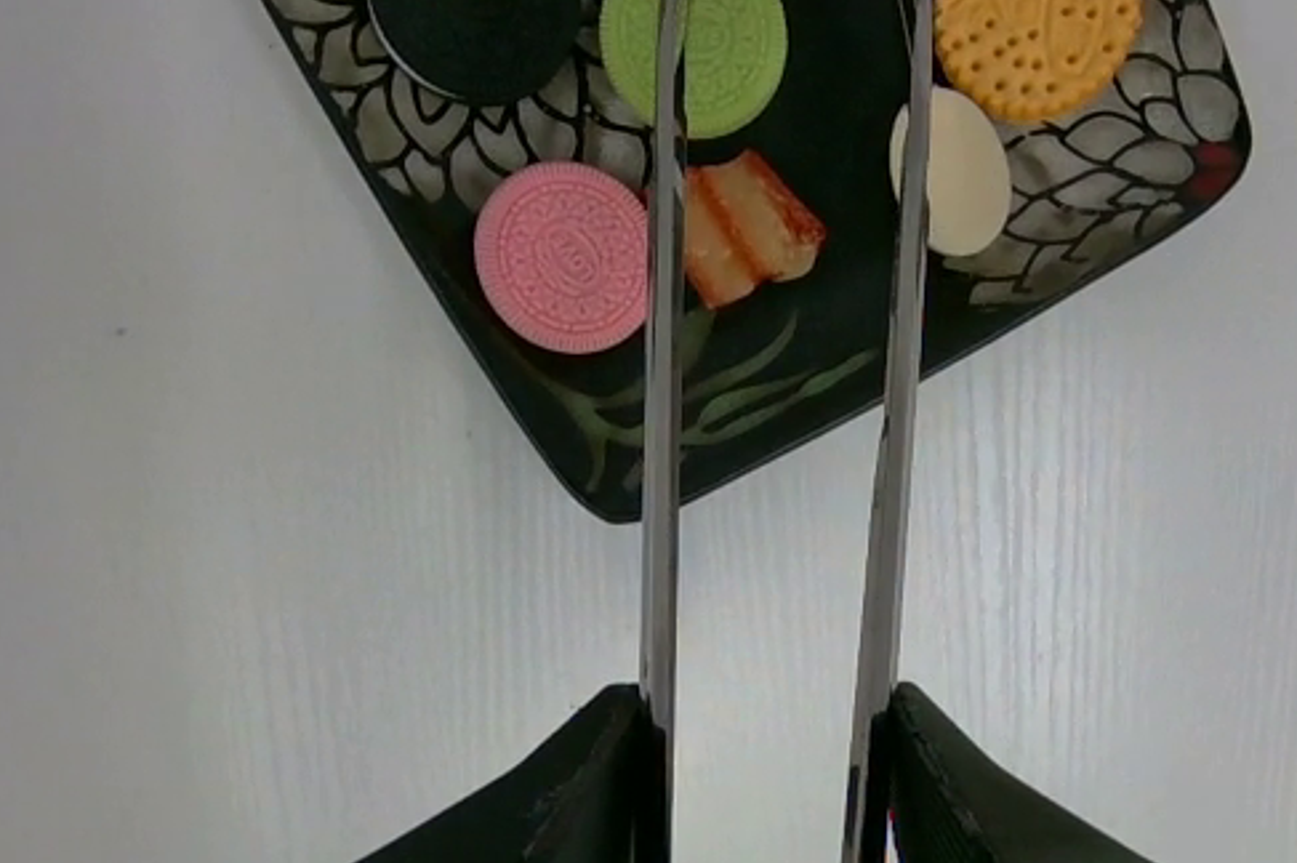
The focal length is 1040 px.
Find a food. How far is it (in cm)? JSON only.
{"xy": [755, 233], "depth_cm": 24.9}
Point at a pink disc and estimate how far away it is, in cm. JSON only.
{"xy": [560, 233], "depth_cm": 24.0}
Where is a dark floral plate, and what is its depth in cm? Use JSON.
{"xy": [1117, 174], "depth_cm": 25.6}
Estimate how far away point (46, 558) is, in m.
0.263
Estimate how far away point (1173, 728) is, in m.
0.312
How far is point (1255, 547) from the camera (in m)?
0.303
